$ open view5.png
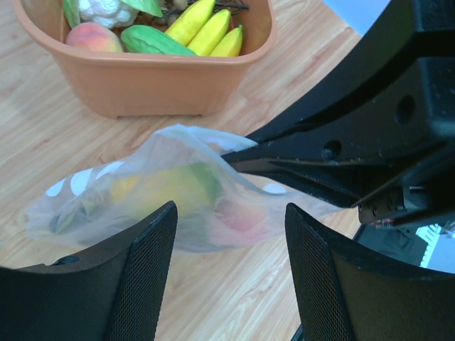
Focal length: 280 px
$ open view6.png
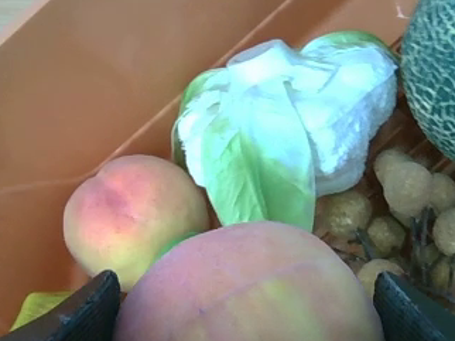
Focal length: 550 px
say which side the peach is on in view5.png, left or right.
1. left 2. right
1.
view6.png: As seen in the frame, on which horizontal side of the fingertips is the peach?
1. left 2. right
1.
